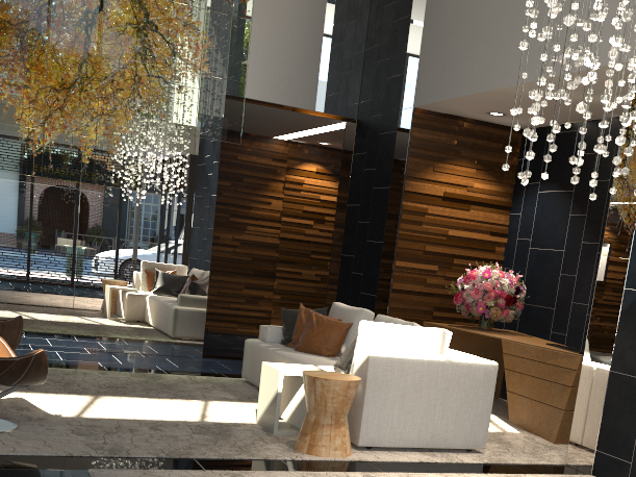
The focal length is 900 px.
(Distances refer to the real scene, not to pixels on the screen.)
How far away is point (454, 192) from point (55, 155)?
390 centimetres

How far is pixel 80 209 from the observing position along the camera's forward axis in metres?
9.49

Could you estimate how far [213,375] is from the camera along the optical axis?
8.77 m

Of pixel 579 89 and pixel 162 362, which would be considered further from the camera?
pixel 162 362

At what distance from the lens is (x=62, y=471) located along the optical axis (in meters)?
4.68

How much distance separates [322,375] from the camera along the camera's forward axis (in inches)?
228

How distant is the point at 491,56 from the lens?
26.4 ft

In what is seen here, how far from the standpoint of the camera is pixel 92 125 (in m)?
8.62

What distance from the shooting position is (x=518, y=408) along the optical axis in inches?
304

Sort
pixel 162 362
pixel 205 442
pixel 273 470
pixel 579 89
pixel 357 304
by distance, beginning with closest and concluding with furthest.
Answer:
pixel 273 470, pixel 205 442, pixel 579 89, pixel 162 362, pixel 357 304

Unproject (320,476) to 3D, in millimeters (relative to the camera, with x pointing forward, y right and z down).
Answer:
(5130, 8, 1380)

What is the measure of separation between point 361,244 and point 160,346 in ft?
8.08

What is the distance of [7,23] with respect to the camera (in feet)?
27.4

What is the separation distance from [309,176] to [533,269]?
5014 mm

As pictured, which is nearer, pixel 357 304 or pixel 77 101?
pixel 77 101

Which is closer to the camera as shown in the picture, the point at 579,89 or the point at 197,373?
the point at 579,89

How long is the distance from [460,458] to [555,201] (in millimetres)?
3767

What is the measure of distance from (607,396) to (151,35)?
5.30 metres

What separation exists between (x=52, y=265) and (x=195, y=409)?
3.28m

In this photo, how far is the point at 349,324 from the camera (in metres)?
7.79

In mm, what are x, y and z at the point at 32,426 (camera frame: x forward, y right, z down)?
(5628, -1808, 1176)

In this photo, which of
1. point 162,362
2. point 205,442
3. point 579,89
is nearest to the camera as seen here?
point 205,442

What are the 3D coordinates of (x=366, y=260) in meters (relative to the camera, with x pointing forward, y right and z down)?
(9.89, 0.53, 0.25)
